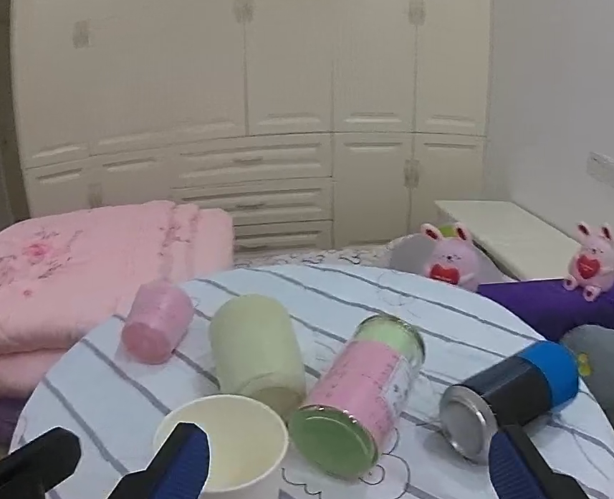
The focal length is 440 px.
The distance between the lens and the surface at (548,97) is 154 centimeters.
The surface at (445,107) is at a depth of 206 centimeters.
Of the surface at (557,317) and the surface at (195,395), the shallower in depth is the surface at (195,395).
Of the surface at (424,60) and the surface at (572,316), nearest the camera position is the surface at (572,316).
